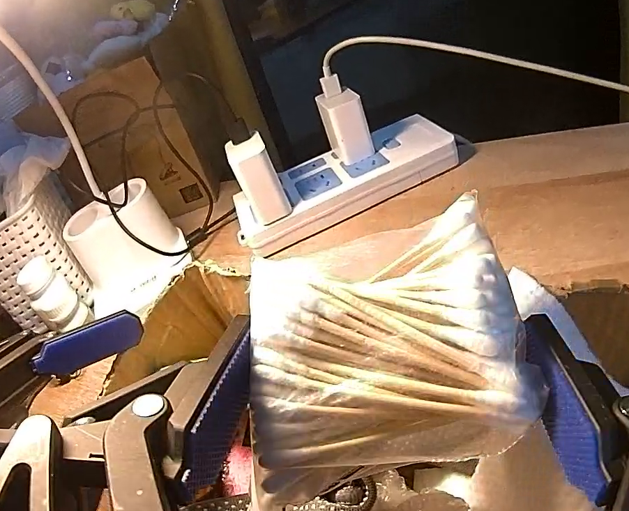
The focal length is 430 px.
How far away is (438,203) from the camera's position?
31.8 centimetres

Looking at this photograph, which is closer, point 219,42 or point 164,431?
point 164,431

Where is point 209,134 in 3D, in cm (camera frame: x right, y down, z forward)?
(-11.6, -12.7, 44.2)

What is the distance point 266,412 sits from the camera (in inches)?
3.87

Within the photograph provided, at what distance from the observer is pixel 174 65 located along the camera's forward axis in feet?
1.254

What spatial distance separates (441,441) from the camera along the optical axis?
0.094 meters

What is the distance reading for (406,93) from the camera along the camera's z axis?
66.7 centimetres

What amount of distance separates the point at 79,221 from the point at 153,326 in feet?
0.620

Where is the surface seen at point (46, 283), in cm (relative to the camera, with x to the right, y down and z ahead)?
(-21.9, 2.9, 29.8)

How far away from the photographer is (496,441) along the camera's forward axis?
91 mm

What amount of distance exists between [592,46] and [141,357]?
82.9 centimetres

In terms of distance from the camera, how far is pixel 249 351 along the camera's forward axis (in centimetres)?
10.8

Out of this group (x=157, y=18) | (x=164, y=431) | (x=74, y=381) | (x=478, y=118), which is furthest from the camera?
(x=478, y=118)

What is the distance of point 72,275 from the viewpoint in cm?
34.8

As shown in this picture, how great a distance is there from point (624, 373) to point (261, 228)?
0.851 feet

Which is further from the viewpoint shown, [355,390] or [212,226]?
[212,226]

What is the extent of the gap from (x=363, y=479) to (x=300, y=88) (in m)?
0.570

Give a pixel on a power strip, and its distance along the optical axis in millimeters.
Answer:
(349, 182), 332 millimeters
